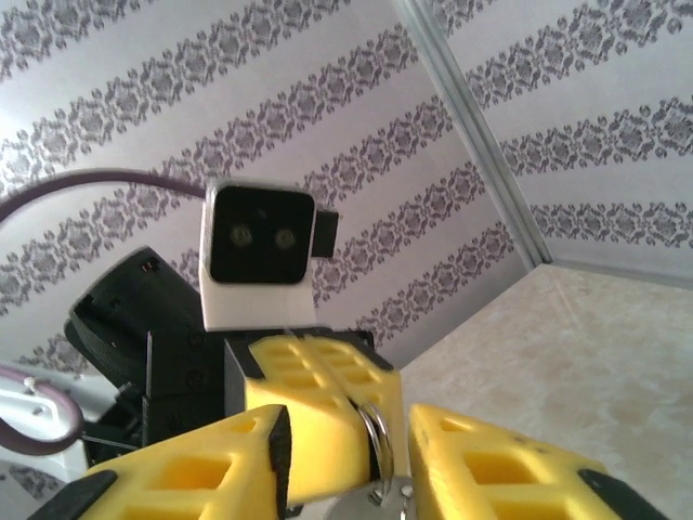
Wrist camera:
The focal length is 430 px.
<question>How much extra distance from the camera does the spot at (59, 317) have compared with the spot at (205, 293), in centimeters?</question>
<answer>~47.8 cm</answer>
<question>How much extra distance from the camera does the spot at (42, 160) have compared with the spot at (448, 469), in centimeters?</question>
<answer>~55.4 cm</answer>
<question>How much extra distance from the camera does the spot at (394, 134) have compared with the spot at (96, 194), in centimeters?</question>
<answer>~11.0 cm</answer>
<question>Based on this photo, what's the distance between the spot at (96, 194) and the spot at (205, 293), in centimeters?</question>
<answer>~58.3 cm</answer>
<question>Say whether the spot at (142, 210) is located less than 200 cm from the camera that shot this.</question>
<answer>yes</answer>
